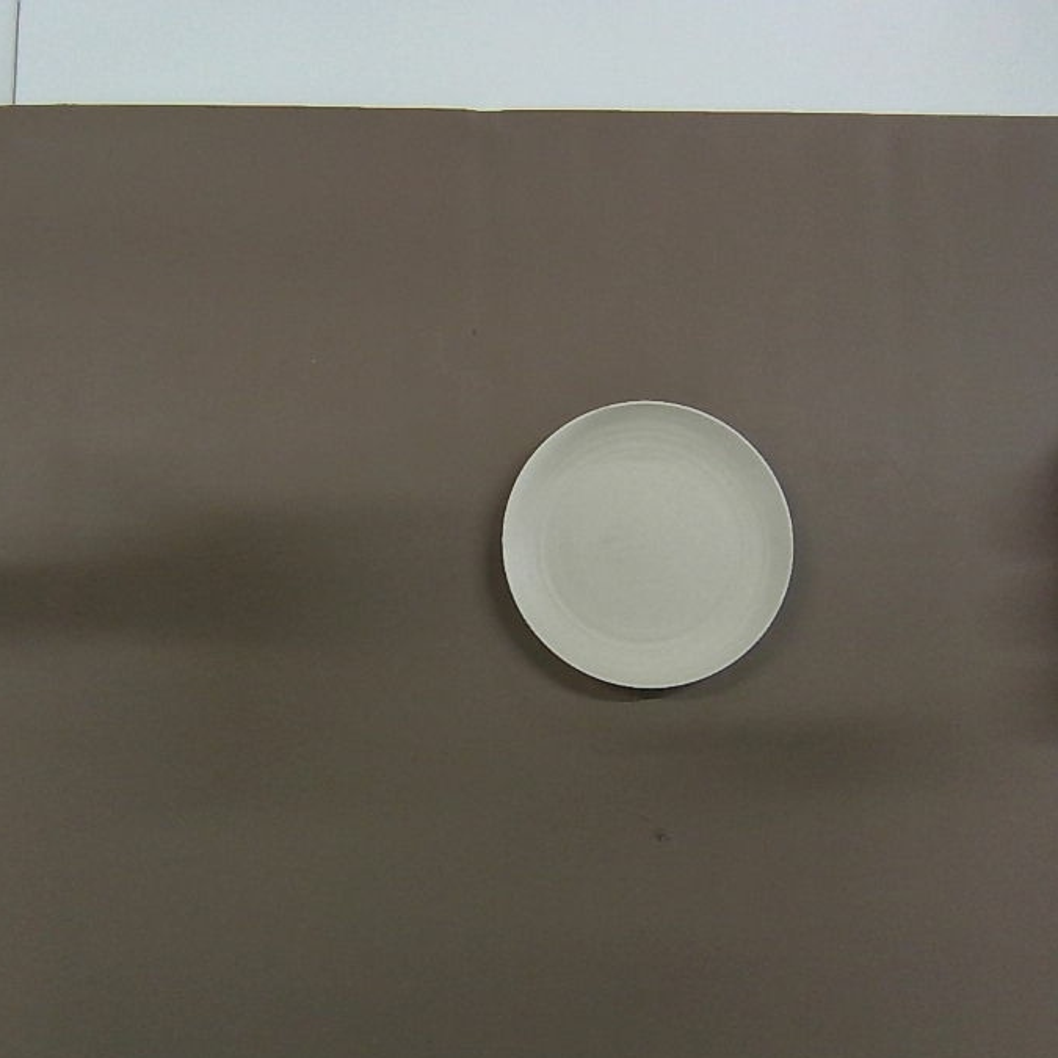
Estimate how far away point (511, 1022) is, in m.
0.816
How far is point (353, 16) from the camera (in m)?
0.914
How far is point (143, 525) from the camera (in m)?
0.866
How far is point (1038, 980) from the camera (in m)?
0.815
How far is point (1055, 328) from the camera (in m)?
0.881
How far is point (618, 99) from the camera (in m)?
0.900
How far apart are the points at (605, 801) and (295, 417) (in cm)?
39.5
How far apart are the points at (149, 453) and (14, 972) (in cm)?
41.4
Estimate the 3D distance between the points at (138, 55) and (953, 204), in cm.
69.4
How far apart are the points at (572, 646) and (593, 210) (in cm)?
36.1
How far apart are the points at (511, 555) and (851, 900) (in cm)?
37.5
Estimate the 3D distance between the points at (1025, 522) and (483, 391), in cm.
44.6
